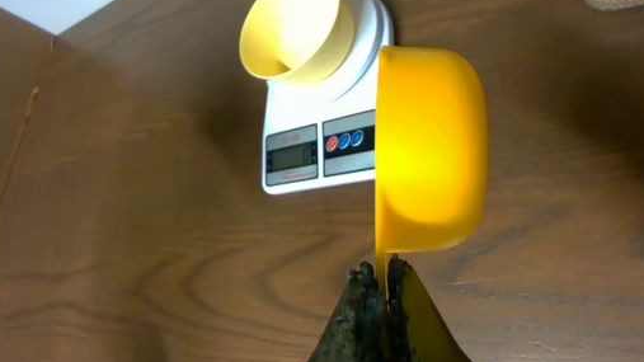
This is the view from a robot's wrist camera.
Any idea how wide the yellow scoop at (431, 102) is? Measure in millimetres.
Approximately 27 millimetres
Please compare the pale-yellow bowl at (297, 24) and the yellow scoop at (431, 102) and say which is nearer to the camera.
The yellow scoop
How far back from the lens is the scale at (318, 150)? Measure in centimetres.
Approximately 40.2 centimetres
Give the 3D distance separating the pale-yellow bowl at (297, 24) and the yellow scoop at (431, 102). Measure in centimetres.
Approximately 36.3 centimetres
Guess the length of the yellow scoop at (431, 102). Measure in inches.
Approximately 2.0 inches
